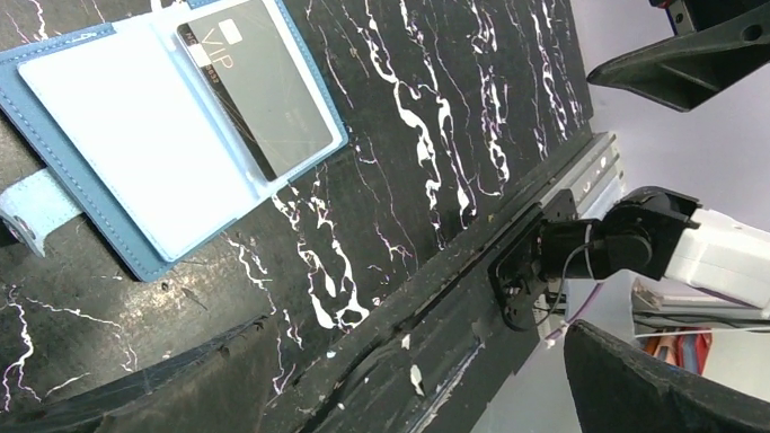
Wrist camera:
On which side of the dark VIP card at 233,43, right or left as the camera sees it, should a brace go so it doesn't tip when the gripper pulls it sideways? right
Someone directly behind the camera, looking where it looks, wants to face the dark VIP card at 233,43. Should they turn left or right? left
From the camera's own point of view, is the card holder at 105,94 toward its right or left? left
